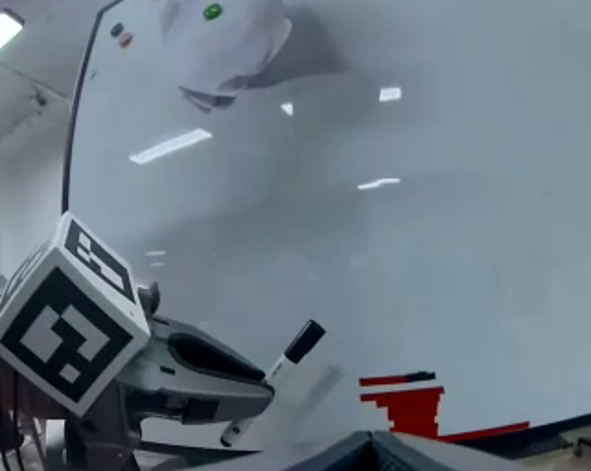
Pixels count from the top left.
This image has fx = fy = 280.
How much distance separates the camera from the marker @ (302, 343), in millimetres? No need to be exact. Roughly 223 millimetres
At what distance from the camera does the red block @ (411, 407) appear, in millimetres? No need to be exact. Roughly 277 millimetres
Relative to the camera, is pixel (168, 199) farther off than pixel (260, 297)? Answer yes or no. Yes
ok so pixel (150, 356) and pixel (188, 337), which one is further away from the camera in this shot Pixel (188, 337)
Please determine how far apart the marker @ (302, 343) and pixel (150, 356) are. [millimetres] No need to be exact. Roughly 117 millimetres
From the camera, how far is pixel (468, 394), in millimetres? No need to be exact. Roughly 258 millimetres
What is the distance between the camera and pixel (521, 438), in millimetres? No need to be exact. Roughly 220 millimetres
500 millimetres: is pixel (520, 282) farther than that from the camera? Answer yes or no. No
